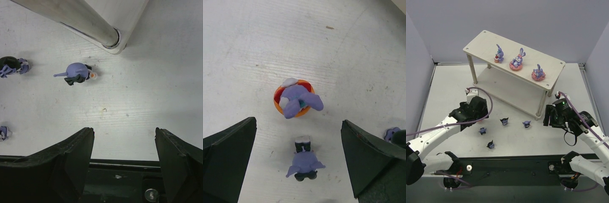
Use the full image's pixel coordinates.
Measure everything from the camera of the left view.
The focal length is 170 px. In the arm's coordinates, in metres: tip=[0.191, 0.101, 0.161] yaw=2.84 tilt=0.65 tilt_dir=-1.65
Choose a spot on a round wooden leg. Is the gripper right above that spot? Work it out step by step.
Round wooden leg: at (89, 25)
Where the gripper would land: (137, 91)
Gap right in the picture ≈ -0.027 m
Gap up in the picture ≈ 0.082 m
Picture right, in the arm's axes = (cos(yaw), sin(yaw)) = (cos(2.84), sin(2.84)) = (-0.955, 0.297)
Picture up, in the arm's axes = (-sin(yaw), cos(yaw)) = (-0.297, -0.955)
Move = gap right * picture right + gap up * picture up = -0.027 * (-0.955, 0.297) + 0.082 * (-0.297, -0.955) = (0.001, -0.086) m
Goal = tip + move = (0.191, 0.101) + (0.001, -0.086) = (0.192, 0.015) m
Length of the move = sqrt(0.001^2 + (-0.086)^2) = 0.086 m
Lined up (within 0.02 m)? 0.086 >= 0.02, so no
